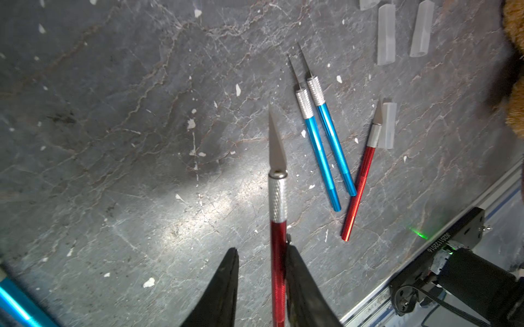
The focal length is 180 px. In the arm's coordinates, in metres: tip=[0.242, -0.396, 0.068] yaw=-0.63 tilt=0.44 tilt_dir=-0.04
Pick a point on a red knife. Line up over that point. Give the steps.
Red knife: at (277, 269)
Going straight down, the gripper lands at: (261, 260)
Offset right in the picture: about 0.002 m
Offset up in the picture: about 0.005 m (as if seen from straight overhead; perspective puts the point's pixel below the landing spot)
Picture right, in the arm's axes = (cos(yaw), sin(yaw)) = (cos(-0.63), sin(-0.63)) = (0.808, -0.589)
Picture up, in the arm's axes = (-sin(yaw), cos(yaw)) = (0.589, 0.808)
Move = offset right * picture right + offset up * picture up = 0.002 * (0.808, -0.589) + 0.005 * (0.589, 0.808) = (0.005, 0.003) m
Target = tip + move = (0.242, -0.396) + (0.005, 0.003) = (0.247, -0.393) m
Length of the move = sqrt(0.005^2 + 0.003^2) = 0.006 m
Already lined up (within 0.02 m)? 0.006 < 0.02, so yes
